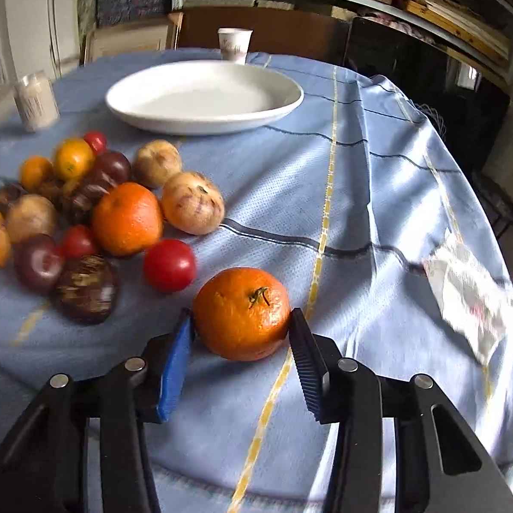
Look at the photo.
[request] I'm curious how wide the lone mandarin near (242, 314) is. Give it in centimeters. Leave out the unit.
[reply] 4
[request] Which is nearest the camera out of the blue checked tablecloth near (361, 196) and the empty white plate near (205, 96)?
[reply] blue checked tablecloth
